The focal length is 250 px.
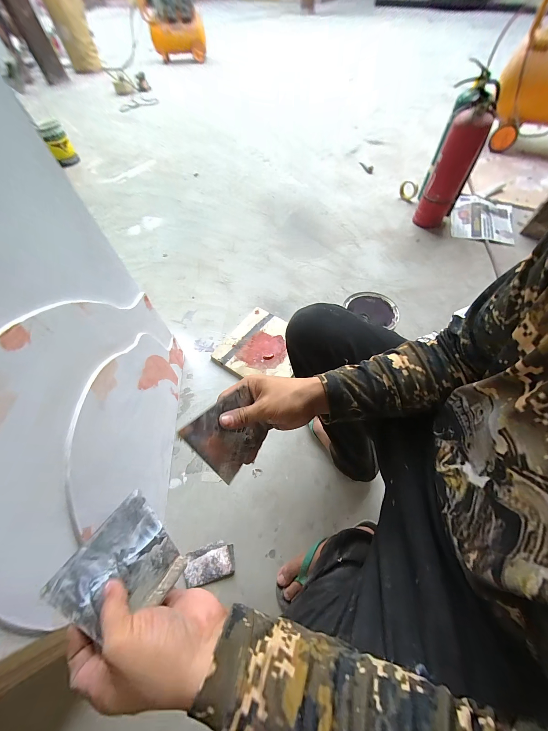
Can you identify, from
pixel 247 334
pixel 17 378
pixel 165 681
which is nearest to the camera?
pixel 165 681

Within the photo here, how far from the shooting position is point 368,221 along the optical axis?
1.254 meters

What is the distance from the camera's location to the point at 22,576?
303 mm

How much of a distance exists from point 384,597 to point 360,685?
110mm

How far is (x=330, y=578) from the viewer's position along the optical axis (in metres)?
0.427

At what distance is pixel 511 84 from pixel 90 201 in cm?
209.3

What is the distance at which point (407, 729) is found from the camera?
184mm

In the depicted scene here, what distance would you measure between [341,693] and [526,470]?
23.6cm

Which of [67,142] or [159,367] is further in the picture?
[67,142]

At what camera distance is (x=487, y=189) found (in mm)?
1246

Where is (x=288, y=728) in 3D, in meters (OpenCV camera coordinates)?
(0.010, 0.258, 0.179)

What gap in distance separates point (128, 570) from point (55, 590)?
6.6 centimetres

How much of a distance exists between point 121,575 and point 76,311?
389mm

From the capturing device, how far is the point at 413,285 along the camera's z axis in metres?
1.033

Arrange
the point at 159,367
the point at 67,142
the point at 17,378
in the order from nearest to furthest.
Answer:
the point at 17,378 < the point at 159,367 < the point at 67,142

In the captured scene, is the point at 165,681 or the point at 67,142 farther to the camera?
the point at 67,142

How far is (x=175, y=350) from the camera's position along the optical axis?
0.820 meters

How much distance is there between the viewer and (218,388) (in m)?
0.844

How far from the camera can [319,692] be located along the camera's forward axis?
7.71 inches

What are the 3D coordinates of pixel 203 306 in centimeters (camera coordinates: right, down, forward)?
(-28.2, -23.6, 101.1)

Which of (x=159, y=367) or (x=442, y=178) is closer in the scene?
(x=159, y=367)

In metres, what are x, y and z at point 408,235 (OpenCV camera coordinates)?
(0.628, -0.604, 1.175)

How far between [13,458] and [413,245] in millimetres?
1430
